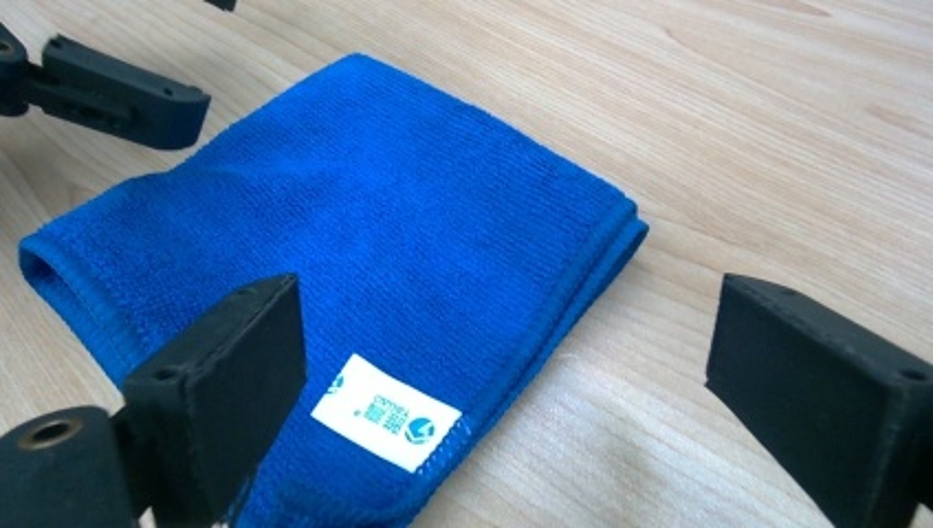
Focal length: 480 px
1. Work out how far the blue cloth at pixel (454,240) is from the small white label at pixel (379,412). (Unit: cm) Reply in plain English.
A straight line from the blue cloth at pixel (454,240) to the small white label at pixel (379,412) would be 5.8 cm long.
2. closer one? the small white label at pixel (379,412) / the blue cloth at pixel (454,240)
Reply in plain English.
Comparing the small white label at pixel (379,412) with the blue cloth at pixel (454,240), the nearer to the camera is the small white label.
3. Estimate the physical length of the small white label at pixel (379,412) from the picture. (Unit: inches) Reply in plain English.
Along its longest axis, the small white label at pixel (379,412) measures 1.4 in.
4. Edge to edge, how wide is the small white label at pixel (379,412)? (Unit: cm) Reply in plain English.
The small white label at pixel (379,412) is approximately 1.9 cm in width.
